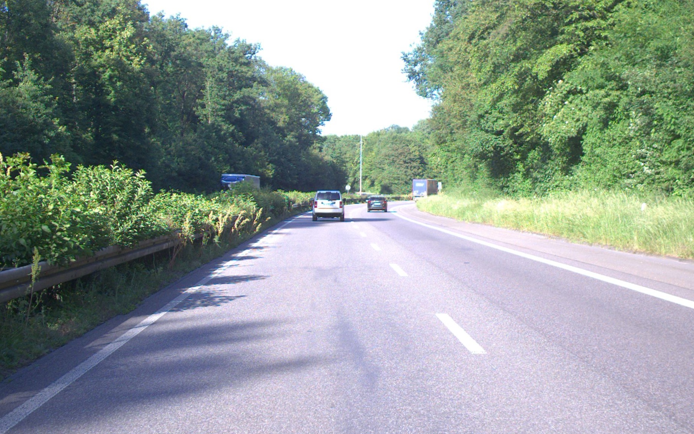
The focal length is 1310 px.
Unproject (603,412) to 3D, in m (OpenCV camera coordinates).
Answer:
(1.81, 1.37, 9.29)

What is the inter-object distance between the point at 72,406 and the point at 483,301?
1000cm

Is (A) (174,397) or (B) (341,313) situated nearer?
(A) (174,397)

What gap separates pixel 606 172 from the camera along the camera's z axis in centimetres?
5954

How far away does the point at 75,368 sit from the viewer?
37.1ft

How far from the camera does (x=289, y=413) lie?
9211 millimetres

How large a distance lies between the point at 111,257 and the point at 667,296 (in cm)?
826

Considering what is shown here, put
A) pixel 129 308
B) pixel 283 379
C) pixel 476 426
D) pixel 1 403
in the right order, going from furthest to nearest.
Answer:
pixel 129 308
pixel 283 379
pixel 1 403
pixel 476 426

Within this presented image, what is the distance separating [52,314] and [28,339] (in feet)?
8.22

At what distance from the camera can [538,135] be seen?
66.9 metres

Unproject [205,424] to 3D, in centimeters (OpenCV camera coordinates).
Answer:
(-94, 136, 870)

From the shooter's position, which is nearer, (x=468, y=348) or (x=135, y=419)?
(x=135, y=419)

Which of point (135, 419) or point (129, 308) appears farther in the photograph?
point (129, 308)

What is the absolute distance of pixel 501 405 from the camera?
9.53 metres

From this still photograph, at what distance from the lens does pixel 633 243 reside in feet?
119

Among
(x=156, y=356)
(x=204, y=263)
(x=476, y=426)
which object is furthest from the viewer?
(x=204, y=263)

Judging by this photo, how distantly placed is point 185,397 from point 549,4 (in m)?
53.3

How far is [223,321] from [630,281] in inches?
382

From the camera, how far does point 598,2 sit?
197 feet

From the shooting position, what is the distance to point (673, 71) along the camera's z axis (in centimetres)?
4700

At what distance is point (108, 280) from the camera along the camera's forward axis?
17.7m

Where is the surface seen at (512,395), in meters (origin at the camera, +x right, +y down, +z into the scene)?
(1.27, 1.36, 10.06)

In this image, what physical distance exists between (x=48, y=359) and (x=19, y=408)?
2.93 meters
